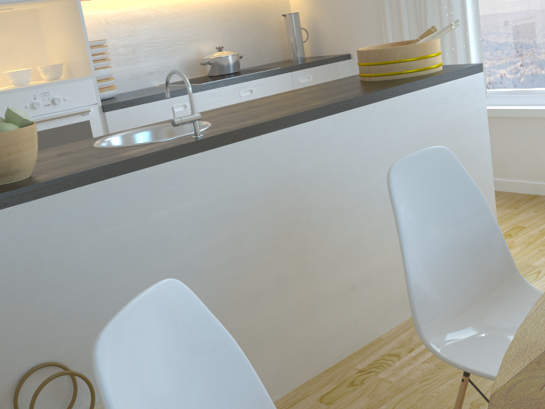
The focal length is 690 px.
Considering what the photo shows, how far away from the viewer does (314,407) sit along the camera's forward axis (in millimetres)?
2350

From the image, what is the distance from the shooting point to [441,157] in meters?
1.76

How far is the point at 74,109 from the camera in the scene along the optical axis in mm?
3744

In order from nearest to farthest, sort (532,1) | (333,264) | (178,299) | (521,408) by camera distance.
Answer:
(521,408)
(178,299)
(333,264)
(532,1)

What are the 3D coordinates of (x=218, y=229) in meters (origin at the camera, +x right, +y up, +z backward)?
(-0.17, -0.08, -2.19)

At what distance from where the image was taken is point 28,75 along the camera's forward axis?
3810mm

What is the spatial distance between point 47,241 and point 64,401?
44 cm

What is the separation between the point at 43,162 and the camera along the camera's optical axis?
2146 mm

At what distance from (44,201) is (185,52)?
3148 millimetres

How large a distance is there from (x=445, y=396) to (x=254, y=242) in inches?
31.6

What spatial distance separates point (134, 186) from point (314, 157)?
2.32 ft

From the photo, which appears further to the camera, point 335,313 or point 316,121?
point 335,313

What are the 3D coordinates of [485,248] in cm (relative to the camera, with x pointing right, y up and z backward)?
(56, -12, -180)

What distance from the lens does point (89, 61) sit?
377 centimetres

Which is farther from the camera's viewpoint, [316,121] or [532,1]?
[532,1]

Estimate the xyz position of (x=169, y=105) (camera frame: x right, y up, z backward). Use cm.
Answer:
(-61, 59, -409)

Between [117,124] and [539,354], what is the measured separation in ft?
10.5

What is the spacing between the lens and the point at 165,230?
2.07m

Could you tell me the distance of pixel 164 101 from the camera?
407 cm

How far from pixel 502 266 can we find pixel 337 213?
0.81m

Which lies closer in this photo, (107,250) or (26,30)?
(107,250)

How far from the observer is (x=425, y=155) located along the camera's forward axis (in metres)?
1.72

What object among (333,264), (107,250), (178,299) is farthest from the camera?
(333,264)
